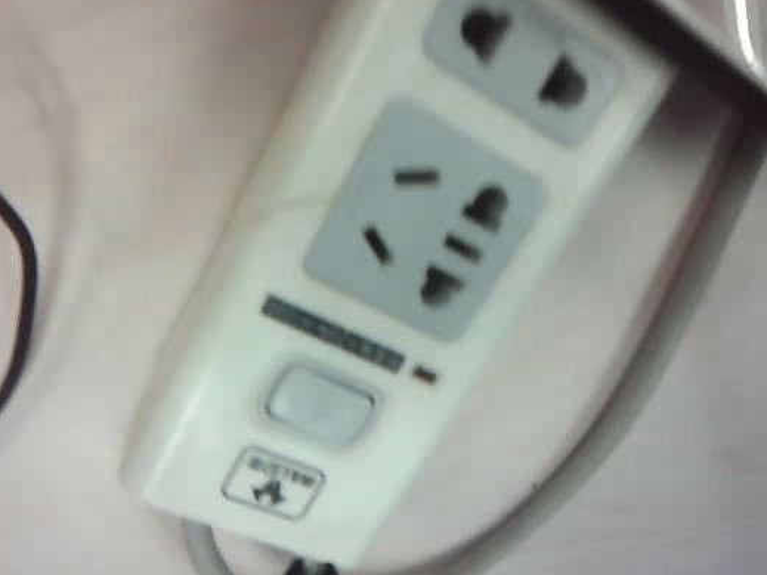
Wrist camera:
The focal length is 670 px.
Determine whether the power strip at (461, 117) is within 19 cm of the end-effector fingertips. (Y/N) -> Y
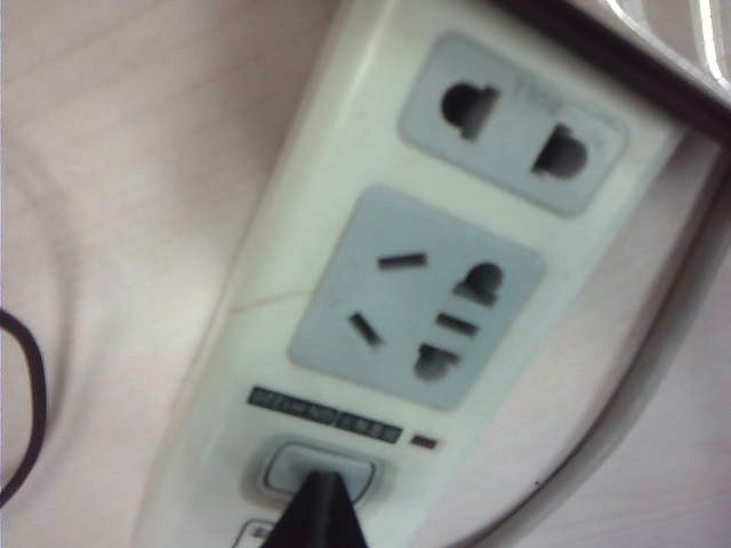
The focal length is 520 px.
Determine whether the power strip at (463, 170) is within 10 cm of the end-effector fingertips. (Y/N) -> Y
